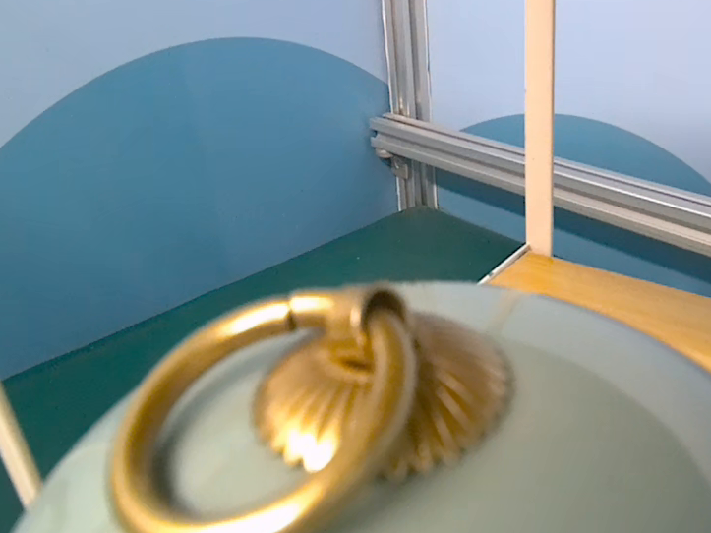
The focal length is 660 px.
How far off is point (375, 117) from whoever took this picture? Looks like 749 mm.
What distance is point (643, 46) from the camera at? 525 mm from the camera.
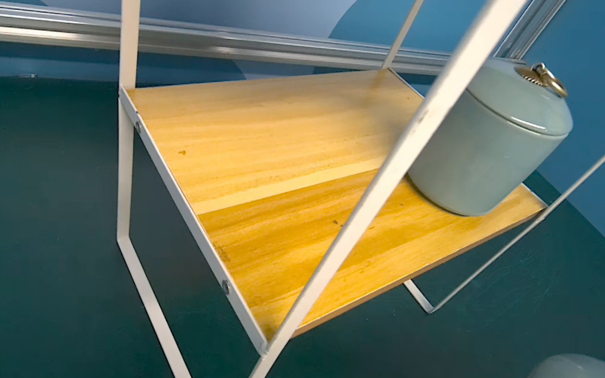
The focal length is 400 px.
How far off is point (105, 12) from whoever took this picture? Looks like 486 mm.
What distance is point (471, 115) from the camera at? 261 mm from the camera.
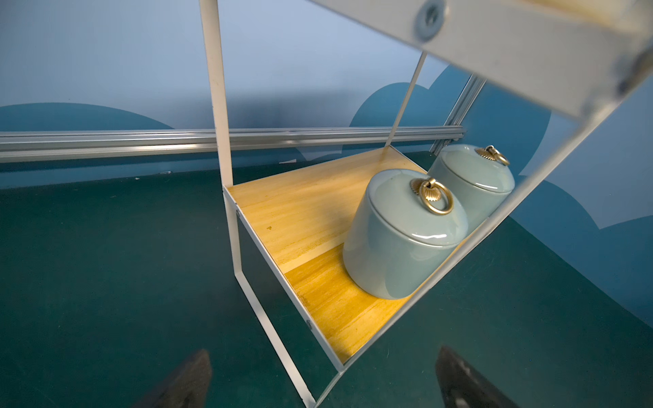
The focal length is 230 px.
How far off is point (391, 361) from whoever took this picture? Looks like 319 mm.
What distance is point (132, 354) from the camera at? 261 mm from the camera.
